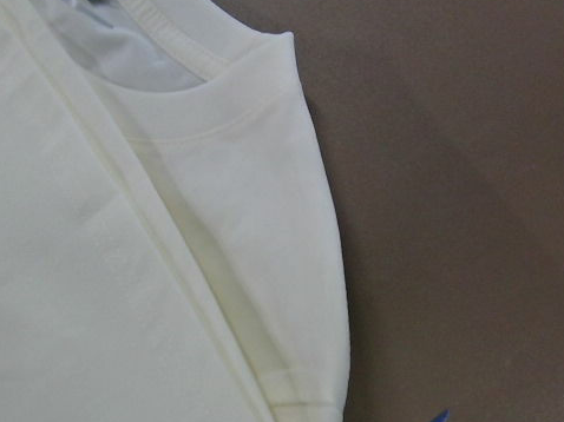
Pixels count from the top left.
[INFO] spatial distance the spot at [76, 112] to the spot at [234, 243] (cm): 9
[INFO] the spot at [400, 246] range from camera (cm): 22
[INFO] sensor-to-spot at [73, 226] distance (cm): 23
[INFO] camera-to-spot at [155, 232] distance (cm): 23
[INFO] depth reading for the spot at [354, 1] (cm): 24
